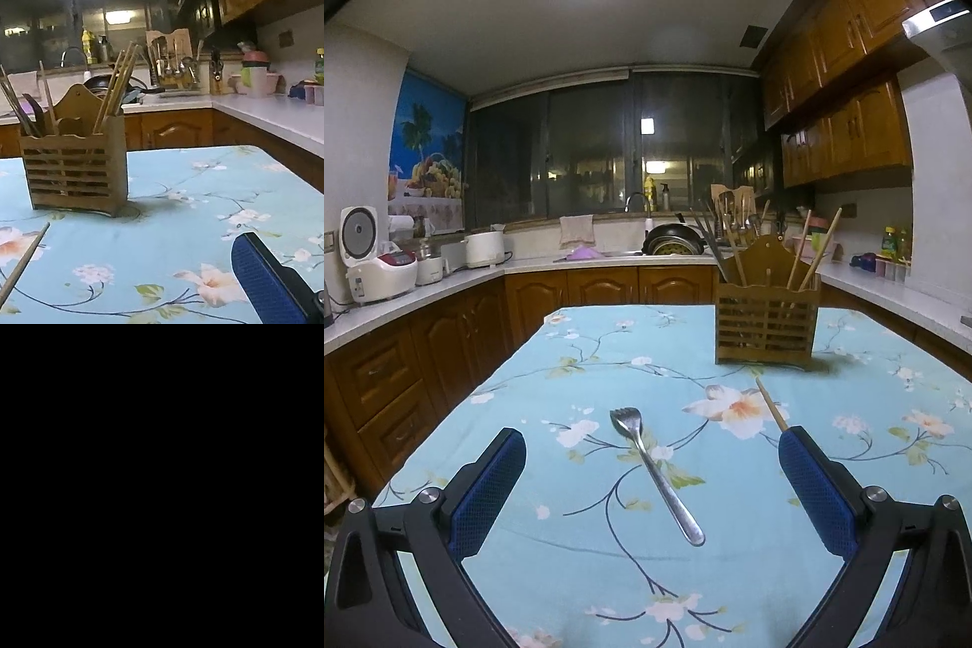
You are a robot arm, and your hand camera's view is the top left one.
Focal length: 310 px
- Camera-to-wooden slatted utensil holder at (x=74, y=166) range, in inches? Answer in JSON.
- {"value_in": 16.2}
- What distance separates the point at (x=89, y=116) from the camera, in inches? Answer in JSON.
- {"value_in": 17.8}
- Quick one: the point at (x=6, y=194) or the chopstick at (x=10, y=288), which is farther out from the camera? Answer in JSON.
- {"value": "point at (x=6, y=194)"}
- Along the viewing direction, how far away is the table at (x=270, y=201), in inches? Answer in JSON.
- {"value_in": 16.8}
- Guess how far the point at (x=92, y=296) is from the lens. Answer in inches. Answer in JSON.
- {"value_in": 9.9}
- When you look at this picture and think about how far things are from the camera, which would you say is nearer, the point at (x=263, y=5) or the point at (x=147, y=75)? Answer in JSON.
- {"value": "point at (x=263, y=5)"}
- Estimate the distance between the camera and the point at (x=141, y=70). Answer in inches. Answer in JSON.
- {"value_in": 72.0}
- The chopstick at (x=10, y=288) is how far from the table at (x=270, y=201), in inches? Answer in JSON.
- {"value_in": 14.0}
